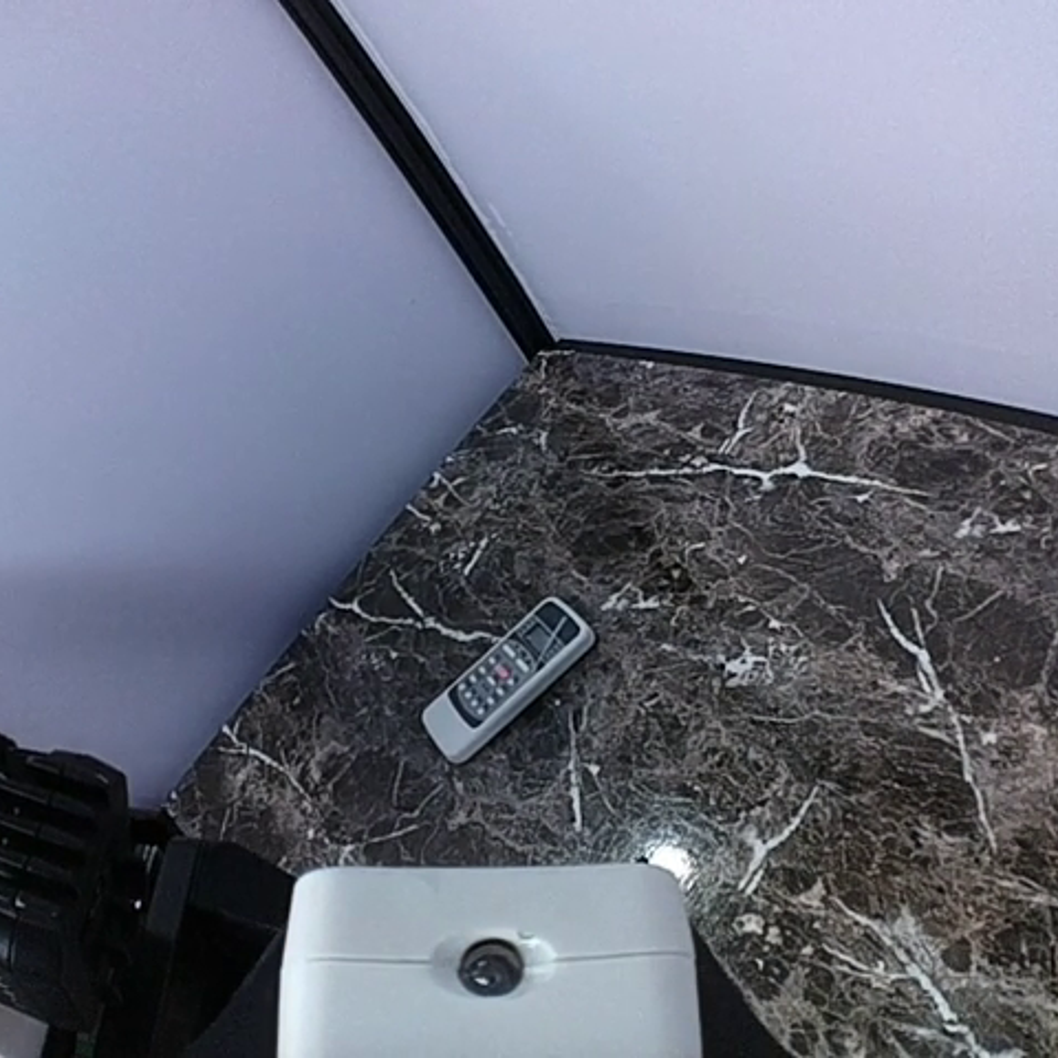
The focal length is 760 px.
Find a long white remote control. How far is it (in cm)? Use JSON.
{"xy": [541, 649], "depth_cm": 51.7}
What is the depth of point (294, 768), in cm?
58.9
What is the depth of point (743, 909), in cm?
34.8
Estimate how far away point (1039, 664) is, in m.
0.335
